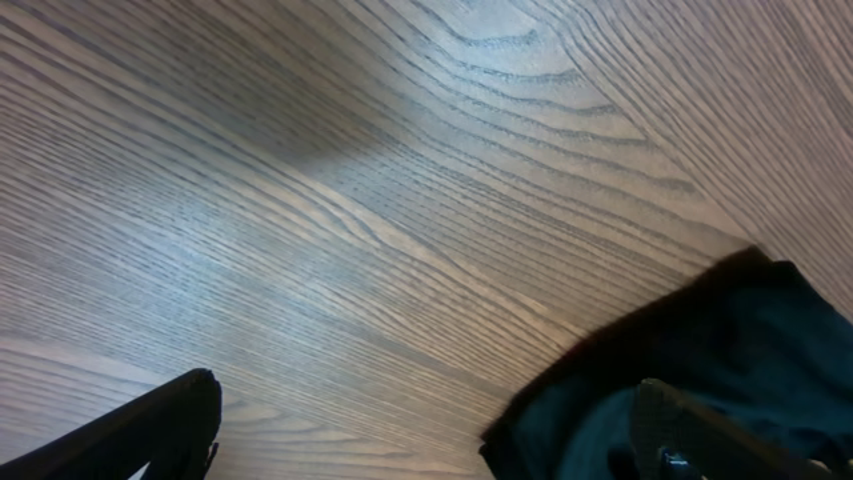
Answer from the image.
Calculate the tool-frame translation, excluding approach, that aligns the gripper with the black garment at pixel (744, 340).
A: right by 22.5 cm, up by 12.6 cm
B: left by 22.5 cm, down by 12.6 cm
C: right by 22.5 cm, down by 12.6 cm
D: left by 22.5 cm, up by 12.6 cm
C: right by 22.5 cm, down by 12.6 cm
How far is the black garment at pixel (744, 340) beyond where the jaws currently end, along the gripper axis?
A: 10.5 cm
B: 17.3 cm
B: 17.3 cm
